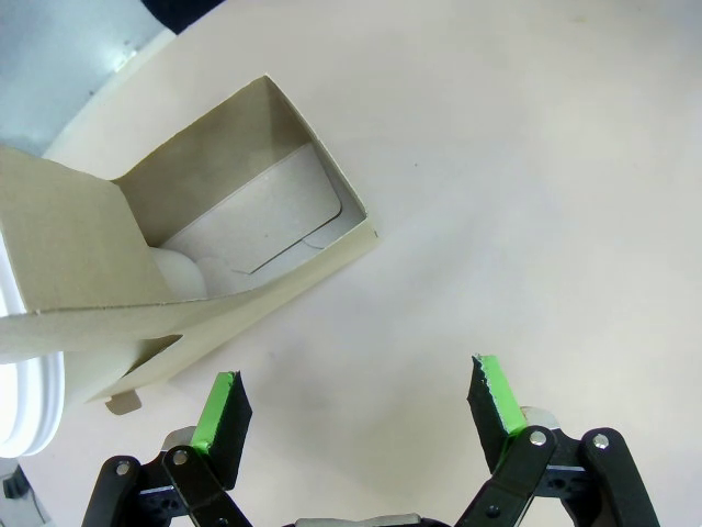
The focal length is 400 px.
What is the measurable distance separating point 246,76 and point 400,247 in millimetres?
172

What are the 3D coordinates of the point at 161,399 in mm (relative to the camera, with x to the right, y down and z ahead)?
(-135, 93, 253)

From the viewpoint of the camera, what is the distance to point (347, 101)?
10.06 inches

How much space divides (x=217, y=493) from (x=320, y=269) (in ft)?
0.493

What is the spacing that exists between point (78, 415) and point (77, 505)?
9.8 centimetres

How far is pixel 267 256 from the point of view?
9.92 inches

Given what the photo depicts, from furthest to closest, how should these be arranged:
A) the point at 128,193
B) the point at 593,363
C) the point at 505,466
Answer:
the point at 593,363 → the point at 128,193 → the point at 505,466

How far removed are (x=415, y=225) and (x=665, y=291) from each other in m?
0.189

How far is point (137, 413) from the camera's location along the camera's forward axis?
0.834 feet

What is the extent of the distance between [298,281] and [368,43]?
18.2 cm

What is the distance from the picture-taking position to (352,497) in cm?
23.2

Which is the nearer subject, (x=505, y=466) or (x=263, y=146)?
(x=505, y=466)

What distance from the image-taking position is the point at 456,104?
24.6cm

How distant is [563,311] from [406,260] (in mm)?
107

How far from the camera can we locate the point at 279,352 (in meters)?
0.246

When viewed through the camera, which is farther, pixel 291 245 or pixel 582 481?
pixel 291 245

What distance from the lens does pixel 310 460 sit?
23.7 centimetres

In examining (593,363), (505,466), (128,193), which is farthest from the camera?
(593,363)

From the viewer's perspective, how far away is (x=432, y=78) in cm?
25.0

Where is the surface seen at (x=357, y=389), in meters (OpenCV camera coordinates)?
(0.004, 0.074, 0.238)

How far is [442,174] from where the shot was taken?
9.59 inches

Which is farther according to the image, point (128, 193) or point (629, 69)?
point (629, 69)

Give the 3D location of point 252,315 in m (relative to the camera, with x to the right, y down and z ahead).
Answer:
(-0.056, 0.026, 0.221)
